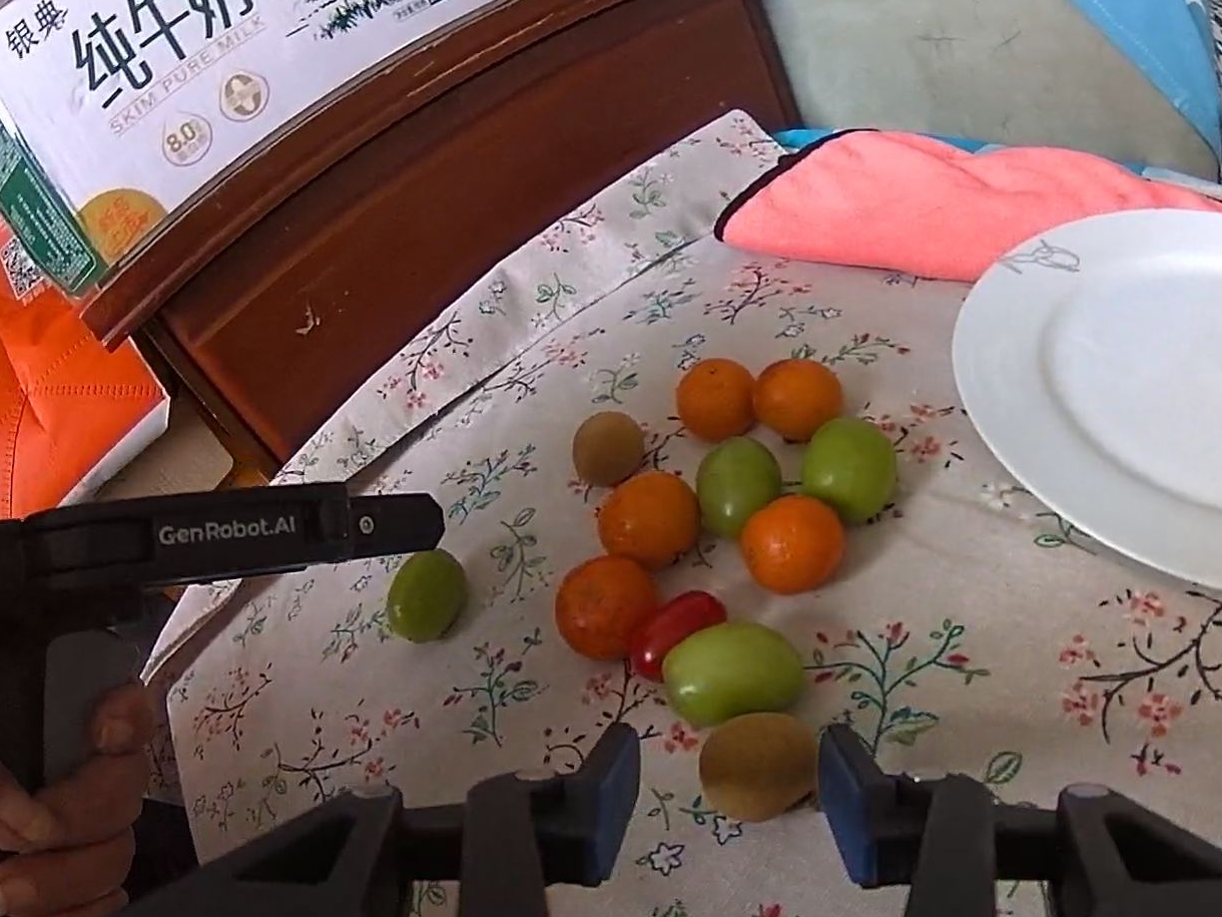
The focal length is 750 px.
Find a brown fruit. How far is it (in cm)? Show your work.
Pixel: (757, 766)
Endpoints: (758, 713), (758, 822)
Span in the image = 822 - 713 = 109 px
Actual span ~ 2.7 cm
Depth = focal length * actual span / span in the image = 750 * 2.7 / 109 = 18.6 cm
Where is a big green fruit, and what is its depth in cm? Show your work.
Pixel: (732, 672)
Endpoints: (665, 686), (801, 657)
Span in the image = sqrt((801 - 665)**2 + (686 - 657)**2) = 139 px
Actual span ~ 3.6 cm
Depth = focal length * actual span / span in the image = 750 * 3.6 / 139 = 19.4 cm
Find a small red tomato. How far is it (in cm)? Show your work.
Pixel: (677, 620)
Endpoints: (633, 667), (712, 595)
Span in the image = sqrt((712 - 633)**2 + (667 - 595)**2) = 107 px
Actual span ~ 3.1 cm
Depth = focal length * actual span / span in the image = 750 * 3.1 / 107 = 21.7 cm
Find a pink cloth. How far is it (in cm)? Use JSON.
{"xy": [936, 204], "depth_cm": 30.3}
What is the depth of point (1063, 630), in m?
0.18
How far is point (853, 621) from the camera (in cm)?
21.0
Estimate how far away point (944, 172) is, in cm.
31.3
